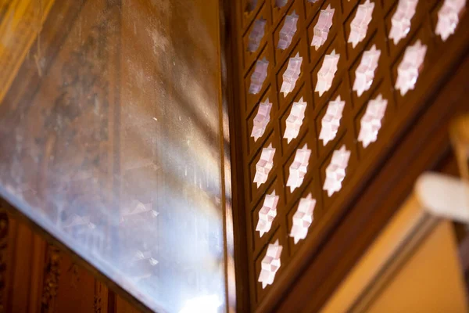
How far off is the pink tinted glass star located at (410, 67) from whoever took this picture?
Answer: Approximately 38.5 inches
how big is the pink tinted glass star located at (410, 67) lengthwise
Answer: Approximately 2.2 inches
